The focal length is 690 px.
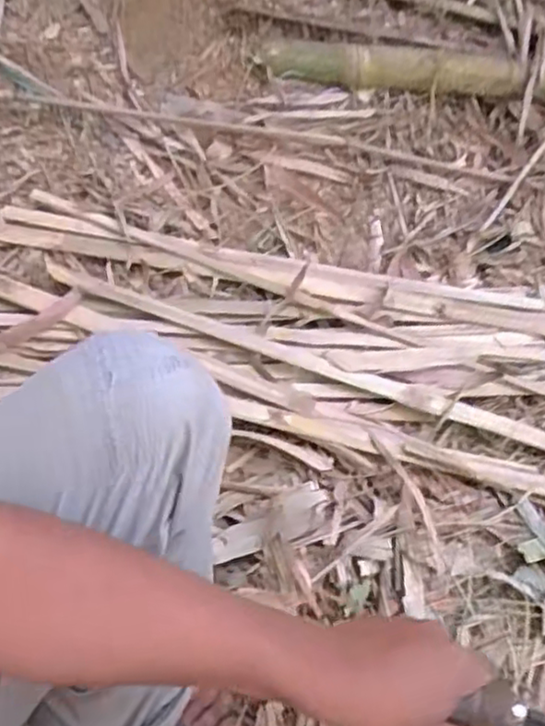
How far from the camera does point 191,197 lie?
3.177 ft

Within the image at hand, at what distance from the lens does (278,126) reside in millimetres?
1037

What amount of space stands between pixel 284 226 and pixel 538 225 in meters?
0.425

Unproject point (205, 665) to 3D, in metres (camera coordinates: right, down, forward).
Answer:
(-0.036, 0.163, 0.370)

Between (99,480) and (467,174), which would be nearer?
(99,480)

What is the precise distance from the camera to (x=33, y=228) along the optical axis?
873mm

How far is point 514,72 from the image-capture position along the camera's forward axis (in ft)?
3.547

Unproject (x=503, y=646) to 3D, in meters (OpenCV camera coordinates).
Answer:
(0.255, 0.315, 0.771)

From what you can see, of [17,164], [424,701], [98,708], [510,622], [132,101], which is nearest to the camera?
[424,701]

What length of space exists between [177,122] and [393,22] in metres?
0.376

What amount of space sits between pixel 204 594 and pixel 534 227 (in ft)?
3.078

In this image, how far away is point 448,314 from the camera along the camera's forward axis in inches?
39.40

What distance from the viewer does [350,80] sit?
1078 millimetres

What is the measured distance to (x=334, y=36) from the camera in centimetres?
106.2

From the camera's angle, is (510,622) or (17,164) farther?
(17,164)

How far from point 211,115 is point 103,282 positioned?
325 mm

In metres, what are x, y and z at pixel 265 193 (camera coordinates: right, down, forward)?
(-0.011, -0.251, 1.018)

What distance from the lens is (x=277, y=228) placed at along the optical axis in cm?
99.2

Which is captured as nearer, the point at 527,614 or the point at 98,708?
the point at 98,708

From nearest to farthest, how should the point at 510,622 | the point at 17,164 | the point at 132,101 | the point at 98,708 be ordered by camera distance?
the point at 98,708 < the point at 510,622 < the point at 17,164 < the point at 132,101

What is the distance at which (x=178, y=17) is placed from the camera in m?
1.011

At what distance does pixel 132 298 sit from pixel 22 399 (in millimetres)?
455

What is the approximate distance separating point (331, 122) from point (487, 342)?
415mm
